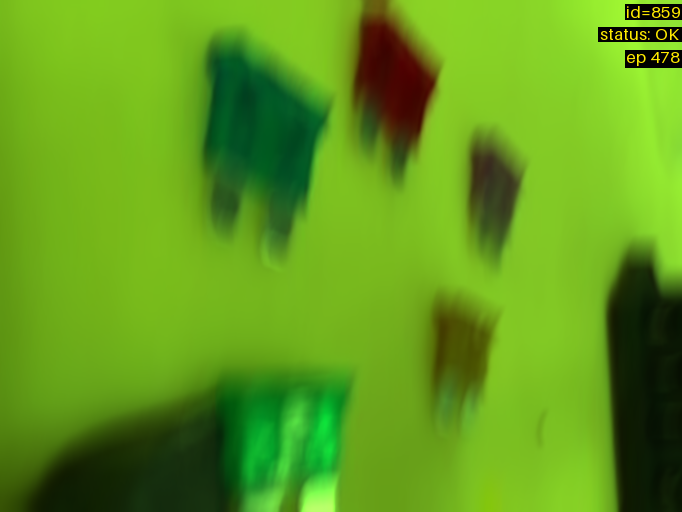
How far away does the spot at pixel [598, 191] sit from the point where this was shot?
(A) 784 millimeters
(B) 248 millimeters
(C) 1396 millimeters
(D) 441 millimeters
B

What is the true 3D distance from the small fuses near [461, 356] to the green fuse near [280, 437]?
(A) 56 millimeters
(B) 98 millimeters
A

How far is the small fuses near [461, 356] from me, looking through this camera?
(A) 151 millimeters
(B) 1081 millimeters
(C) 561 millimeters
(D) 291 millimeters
A

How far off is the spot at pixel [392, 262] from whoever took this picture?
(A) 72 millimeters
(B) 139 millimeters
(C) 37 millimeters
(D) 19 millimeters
B

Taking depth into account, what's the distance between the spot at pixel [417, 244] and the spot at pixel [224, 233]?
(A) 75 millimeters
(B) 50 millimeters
B

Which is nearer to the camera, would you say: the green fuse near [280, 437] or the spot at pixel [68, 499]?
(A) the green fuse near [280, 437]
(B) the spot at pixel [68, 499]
B

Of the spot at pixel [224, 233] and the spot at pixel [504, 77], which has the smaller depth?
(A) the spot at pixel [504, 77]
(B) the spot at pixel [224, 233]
B

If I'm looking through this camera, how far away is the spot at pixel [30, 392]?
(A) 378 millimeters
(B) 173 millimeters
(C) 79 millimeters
C

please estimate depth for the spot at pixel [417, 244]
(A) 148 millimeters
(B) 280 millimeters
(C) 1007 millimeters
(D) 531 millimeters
A

